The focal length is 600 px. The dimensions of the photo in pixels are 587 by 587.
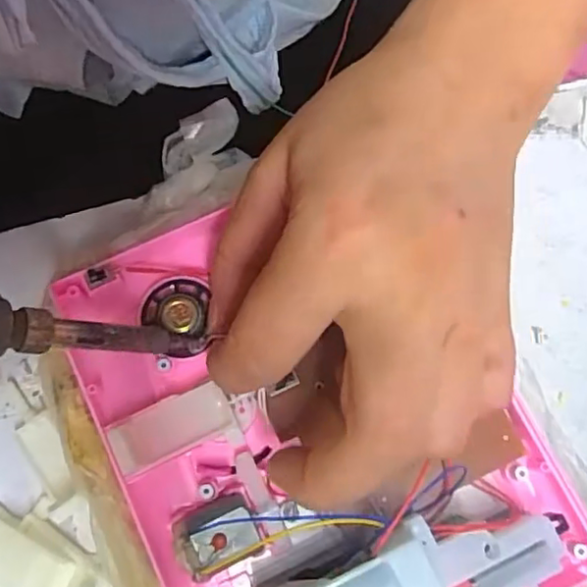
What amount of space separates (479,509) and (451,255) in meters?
0.10

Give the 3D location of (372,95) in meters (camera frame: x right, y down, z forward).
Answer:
(0.022, -0.058, 0.178)

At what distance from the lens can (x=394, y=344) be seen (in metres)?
0.15

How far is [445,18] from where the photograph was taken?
18.7 centimetres

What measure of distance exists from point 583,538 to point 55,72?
261 mm

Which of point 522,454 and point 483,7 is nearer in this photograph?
point 483,7

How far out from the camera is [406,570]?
0.17m

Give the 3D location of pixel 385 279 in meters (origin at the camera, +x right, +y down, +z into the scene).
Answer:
(0.023, -0.004, 0.156)

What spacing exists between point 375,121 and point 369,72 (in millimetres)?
26

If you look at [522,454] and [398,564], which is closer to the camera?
[398,564]

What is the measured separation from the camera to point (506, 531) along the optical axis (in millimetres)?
191

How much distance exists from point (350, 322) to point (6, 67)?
0.595ft

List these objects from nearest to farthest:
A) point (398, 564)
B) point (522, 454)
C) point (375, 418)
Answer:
point (375, 418)
point (398, 564)
point (522, 454)

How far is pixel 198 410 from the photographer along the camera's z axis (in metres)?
0.20

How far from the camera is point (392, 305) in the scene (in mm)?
155

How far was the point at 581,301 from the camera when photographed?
0.892 ft

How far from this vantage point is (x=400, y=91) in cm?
17.6

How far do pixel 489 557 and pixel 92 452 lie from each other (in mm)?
128

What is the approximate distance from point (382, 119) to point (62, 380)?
5.28 inches

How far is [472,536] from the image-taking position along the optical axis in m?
0.19

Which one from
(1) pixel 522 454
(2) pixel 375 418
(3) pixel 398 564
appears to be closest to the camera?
(2) pixel 375 418

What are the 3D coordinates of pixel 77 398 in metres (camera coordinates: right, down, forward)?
(-0.075, 0.036, 0.200)
